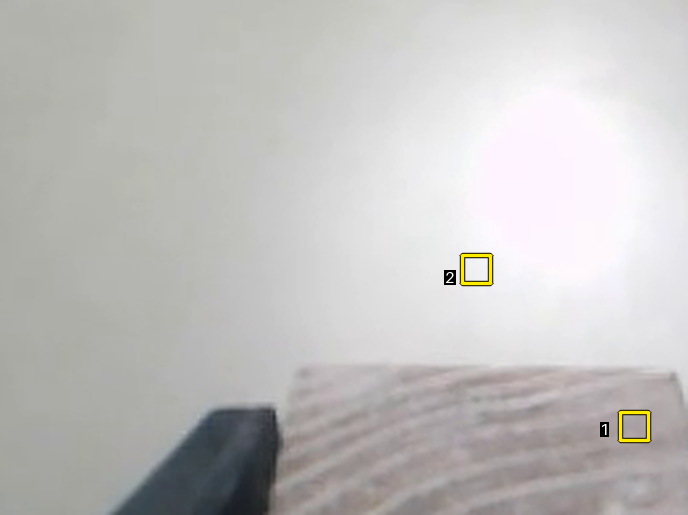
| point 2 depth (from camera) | 56.0 centimeters |
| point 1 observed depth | 11.1 centimeters |
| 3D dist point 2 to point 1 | 45.0 centimeters |
